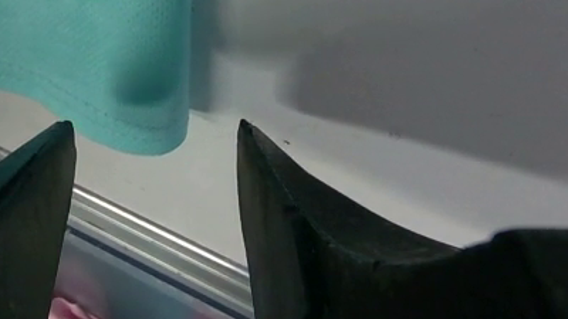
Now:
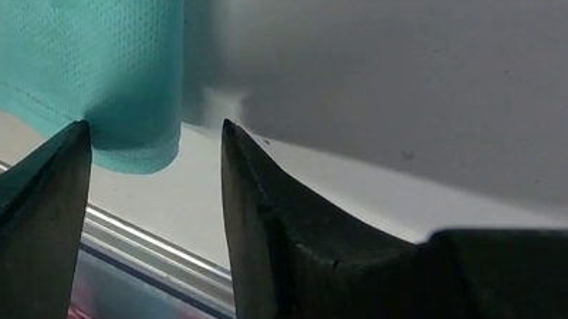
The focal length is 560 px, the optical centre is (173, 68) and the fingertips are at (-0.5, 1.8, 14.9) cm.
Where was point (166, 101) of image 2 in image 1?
[174, 84]
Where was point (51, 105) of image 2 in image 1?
[70, 91]
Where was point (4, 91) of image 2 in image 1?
[29, 78]
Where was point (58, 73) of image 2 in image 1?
[78, 59]
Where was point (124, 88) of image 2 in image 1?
[135, 73]
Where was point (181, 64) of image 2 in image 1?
[188, 48]
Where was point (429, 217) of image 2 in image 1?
[430, 181]
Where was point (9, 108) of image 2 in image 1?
[32, 94]
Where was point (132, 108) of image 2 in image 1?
[143, 92]
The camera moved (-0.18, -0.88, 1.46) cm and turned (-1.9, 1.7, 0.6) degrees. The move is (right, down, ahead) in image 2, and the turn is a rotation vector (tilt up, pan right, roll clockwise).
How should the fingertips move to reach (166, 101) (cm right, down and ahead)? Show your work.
Match in image 1: (174, 84)
Lens distortion: small
Corrected for the turn = (174, 84) rotated by (1.9, -1.7, -0.6) degrees = (157, 66)
Parallax in y = 66 - 101 = -35 px
Pixels from centre = 66 - 68 = -2 px
Depth = (focal length * move down - pixels from centre * move ahead) / parallax = (560 * (-0.88) - (-2) * 1.46) / (-35) = (-492.8 - (-2.92)) / (-35) = -489.88 / (-35) = 14.0 cm
Right of the camera = (x - centre x) * depth / focal length = (166 - 173) * 14.0 / 560 = -0.2 cm
Down from the camera = (y - centre y) * depth / focal length = (101 - 68) * 14.0 / 560 = 0.8 cm
From the fingertips = (right, down, depth) - fingertips = (-0.2, 0.8, 14.0) - (-0.5, 1.8, 14.9) = (0.3, -1.0, -0.9) cm
Would closing now pinch that exact spot? maybe
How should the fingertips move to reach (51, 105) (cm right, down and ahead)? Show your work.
Match in image 1: (70, 91)
Lens distortion: small
Corrected for the turn = (70, 91) rotated by (1.9, -1.7, -0.6) degrees = (53, 74)
Parallax in y = 74 - 105 = -31 px
Pixels from centre = 74 - 68 = 6 px
Depth = (focal length * move down - pixels from centre * move ahead) / parallax = (560 * (-0.88) - 6 * 1.46) / (-31) = (-492.8 - 8.76) / (-31) = -501.56 / (-31) = 16.2 cm
Right of the camera = (x - centre x) * depth / focal length = (51 - 173) * 16.2 / 560 = -3.5 cm
Down from the camera = (y - centre y) * depth / focal length = (105 - 68) * 16.2 / 560 = 1.1 cm
From the fingertips = (right, down, depth) - fingertips = (-3.5, 1.1, 16.2) - (-0.5, 1.8, 14.9) = (-3.0, -0.7, 1.3) cm
Would closing now pinch that exact spot? maybe
